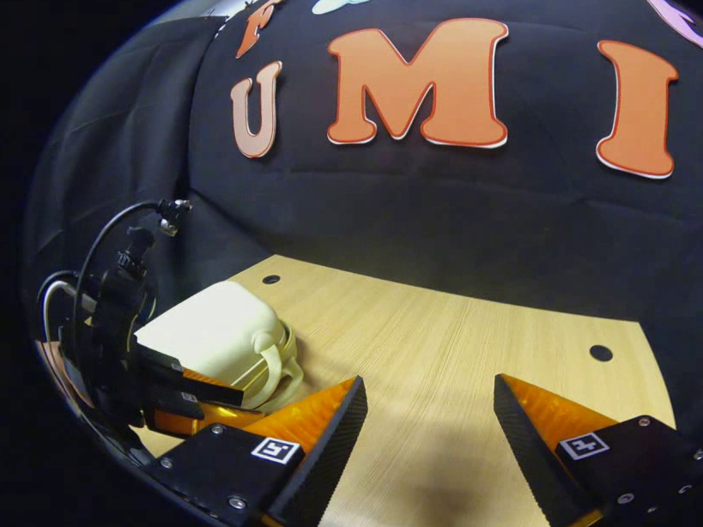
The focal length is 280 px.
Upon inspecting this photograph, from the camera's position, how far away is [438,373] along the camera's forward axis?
1.406 ft

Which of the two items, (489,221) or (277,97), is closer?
(489,221)

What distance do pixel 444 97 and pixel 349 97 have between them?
0.206m

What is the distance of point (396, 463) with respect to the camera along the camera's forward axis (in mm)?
282

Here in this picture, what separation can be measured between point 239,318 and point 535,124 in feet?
1.843

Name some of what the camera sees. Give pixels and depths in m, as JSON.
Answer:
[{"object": "suitcase", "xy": [215, 336], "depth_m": 0.321}]

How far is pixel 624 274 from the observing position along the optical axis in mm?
351

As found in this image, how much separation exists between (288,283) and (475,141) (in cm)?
62.4

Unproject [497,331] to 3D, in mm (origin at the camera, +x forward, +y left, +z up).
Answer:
(493, -290, -162)

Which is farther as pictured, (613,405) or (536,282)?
(536,282)

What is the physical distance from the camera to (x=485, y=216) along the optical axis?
1.554 ft

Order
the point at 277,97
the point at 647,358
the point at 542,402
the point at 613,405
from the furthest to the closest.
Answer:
the point at 277,97
the point at 647,358
the point at 613,405
the point at 542,402

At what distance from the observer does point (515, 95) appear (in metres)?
0.318

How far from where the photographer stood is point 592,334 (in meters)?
0.406

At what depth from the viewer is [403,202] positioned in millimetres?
559

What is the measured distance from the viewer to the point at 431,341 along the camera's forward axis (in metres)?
0.506

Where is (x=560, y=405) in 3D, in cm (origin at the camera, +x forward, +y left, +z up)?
(8.2, -8.7, -7.5)

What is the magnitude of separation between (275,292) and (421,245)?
1.390 ft
